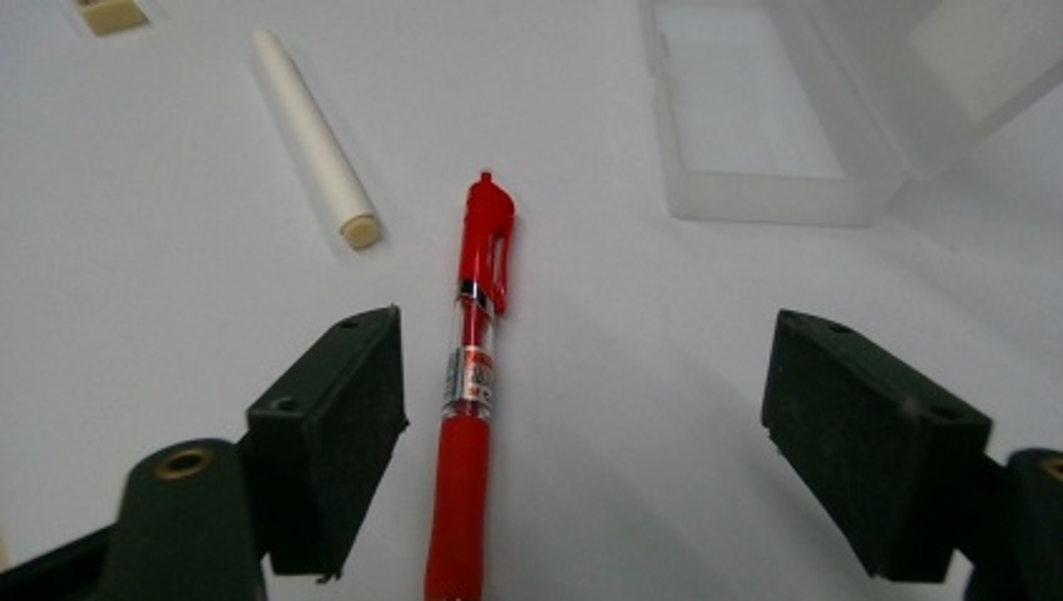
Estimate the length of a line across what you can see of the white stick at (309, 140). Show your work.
Actual span ≈ 1.5 cm
Opposite edges: (293, 149), (330, 129)
Apparent span = √((330 - 293)² + (149 - 129)²) = 42 px
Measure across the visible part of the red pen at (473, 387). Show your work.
Actual span ≈ 1.1 cm
Opposite edges: (448, 385), (493, 390)
Apparent span = √((493 - 448)² + (390 - 385)²) = 45 px
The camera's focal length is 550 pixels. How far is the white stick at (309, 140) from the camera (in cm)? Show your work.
Distance = focal length × actual span / apparent span = 550 × 1.5 / 42 = 19.6 cm
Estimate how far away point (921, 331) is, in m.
0.15
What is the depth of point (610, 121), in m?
0.22
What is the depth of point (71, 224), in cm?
18.1
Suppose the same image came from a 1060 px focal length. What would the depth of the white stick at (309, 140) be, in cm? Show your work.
Distance = focal length × actual span / apparent span = 1060 × 1.5 / 42 = 37.9 cm
